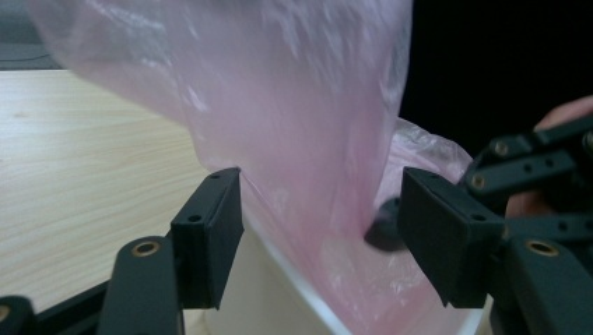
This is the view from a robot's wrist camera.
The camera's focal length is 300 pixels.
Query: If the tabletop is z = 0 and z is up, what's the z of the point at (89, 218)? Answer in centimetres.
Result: Its height is 0.0 cm.
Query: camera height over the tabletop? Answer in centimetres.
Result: It's 25.9 cm up.
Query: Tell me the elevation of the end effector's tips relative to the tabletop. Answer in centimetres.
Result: The drop is 18.7 cm.
